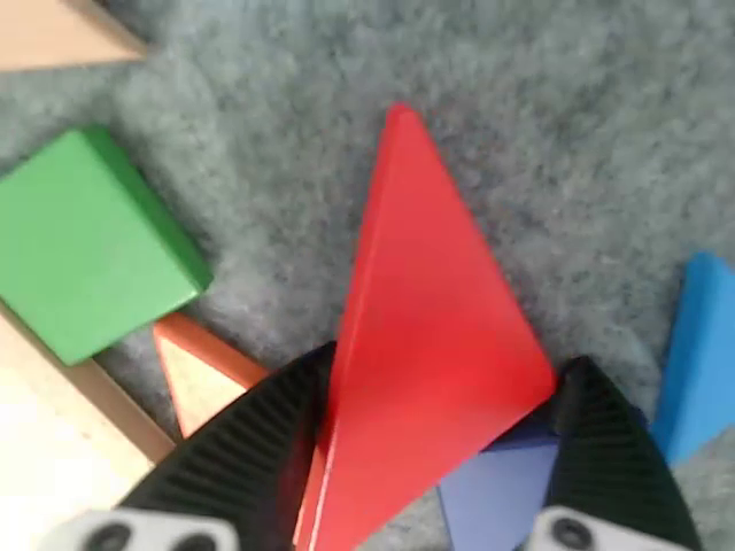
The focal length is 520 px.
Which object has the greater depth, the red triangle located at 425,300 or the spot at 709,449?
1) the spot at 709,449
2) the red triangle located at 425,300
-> 1
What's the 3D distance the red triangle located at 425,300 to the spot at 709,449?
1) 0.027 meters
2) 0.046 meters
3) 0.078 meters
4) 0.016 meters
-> 3
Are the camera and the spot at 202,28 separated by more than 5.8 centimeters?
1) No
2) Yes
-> 2
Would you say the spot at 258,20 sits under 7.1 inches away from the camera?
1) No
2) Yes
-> 2
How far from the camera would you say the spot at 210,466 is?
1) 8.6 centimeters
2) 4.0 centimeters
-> 1
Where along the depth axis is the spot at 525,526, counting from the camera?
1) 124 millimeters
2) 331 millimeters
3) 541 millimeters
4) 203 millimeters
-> 1
